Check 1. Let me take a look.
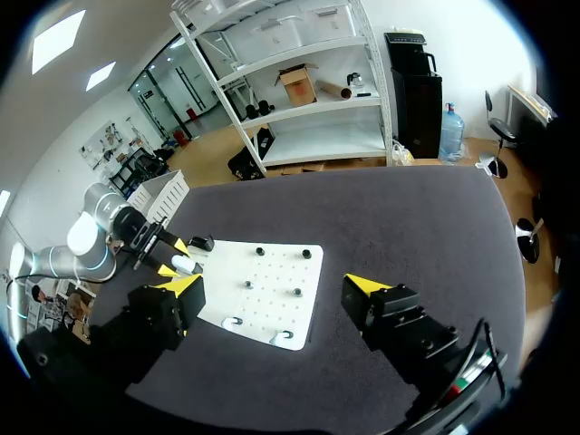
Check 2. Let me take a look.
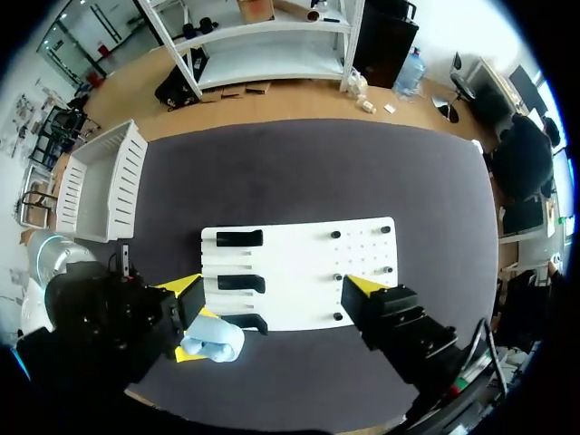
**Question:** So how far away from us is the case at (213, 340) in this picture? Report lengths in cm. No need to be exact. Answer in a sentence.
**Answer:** I'd estimate 10 centimeters.

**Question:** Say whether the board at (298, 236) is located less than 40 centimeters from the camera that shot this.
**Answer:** yes

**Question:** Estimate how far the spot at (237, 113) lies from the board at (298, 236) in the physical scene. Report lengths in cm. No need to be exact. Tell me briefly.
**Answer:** 123 centimeters

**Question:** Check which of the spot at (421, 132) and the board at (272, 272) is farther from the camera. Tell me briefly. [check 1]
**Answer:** Looks like the spot at (421, 132).

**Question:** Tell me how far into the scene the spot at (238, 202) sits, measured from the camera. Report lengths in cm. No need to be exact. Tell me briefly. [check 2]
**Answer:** 29 centimeters.

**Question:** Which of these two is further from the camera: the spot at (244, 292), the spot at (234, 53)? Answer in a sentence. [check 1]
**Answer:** It would be the spot at (234, 53).

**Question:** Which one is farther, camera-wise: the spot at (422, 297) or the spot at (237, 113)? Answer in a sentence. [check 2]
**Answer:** The more distant is the spot at (237, 113).

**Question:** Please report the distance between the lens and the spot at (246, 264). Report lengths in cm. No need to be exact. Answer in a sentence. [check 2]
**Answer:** It's about 26 centimeters away.

